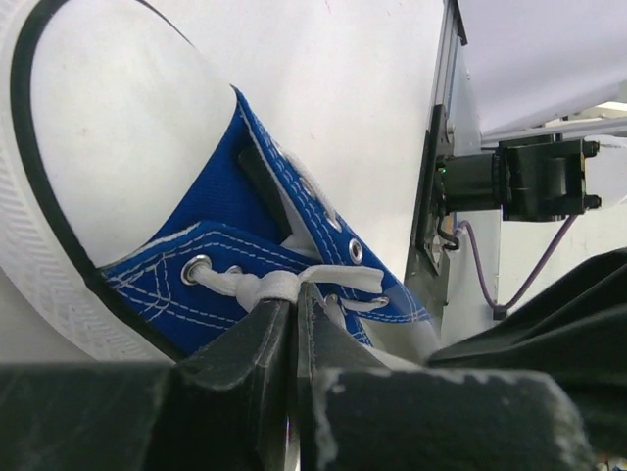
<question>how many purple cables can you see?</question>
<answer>there's just one.</answer>
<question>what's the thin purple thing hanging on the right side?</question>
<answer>it's a cable, running by the black piece of equipment.</answer>
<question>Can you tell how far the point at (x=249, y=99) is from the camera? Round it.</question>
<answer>8 inches</answer>
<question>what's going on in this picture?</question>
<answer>a dark gripper is up close to a blue canvas sneaker with white laces and a white toe, lying on a white surface with some black equipment off to the side.</answer>
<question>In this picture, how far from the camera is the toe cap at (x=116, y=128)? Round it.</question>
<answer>4 inches</answer>
